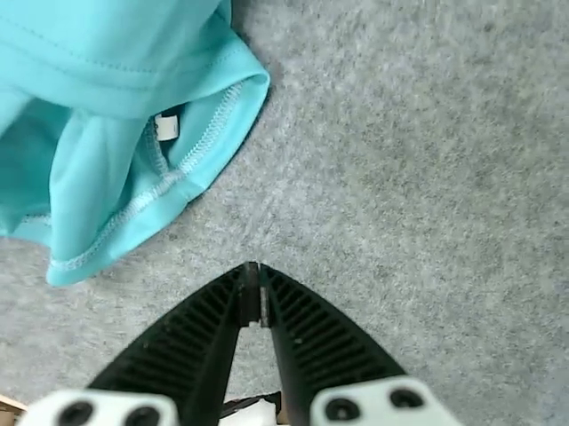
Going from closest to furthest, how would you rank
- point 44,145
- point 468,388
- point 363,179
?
1. point 44,145
2. point 363,179
3. point 468,388

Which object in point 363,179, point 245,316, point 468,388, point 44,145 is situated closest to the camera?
point 245,316

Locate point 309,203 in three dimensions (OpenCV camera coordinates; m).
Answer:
(0.019, -0.003, 0.205)

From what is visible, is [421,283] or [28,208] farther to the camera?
[421,283]

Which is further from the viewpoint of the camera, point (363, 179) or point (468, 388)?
point (468, 388)

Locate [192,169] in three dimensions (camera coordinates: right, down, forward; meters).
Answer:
(-0.038, -0.019, 0.190)

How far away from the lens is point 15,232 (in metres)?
0.195

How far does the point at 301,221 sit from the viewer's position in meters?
0.208

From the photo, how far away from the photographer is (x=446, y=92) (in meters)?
0.185

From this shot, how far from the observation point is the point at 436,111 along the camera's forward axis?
188 millimetres

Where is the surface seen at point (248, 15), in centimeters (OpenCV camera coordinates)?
(-1.1, -8.3, 17.5)

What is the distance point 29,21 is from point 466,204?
195 millimetres

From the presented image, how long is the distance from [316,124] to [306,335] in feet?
0.390

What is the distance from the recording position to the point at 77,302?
0.740 feet

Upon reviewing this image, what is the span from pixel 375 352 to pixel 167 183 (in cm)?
12.6

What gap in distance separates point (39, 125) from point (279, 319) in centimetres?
11.6

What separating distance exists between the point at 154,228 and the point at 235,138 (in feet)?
0.182

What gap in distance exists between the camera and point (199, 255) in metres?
0.214

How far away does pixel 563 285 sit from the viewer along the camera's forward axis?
221 millimetres

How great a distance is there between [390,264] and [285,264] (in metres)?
0.056

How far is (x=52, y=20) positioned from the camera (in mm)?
115

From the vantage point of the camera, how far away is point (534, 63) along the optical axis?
0.181 metres

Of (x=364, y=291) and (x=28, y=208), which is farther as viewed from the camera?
(x=364, y=291)
